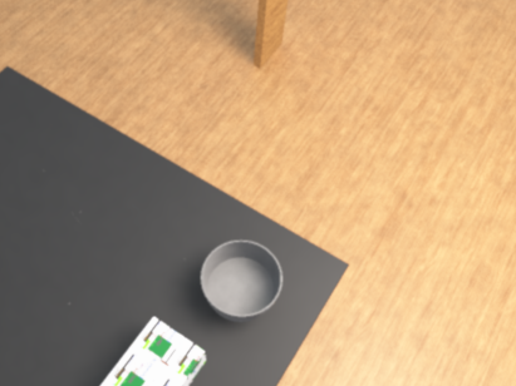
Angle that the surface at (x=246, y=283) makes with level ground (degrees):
0
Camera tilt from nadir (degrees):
31
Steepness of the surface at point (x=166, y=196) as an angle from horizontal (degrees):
0
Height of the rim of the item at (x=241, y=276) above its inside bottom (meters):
0.056
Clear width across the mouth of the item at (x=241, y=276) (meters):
0.133
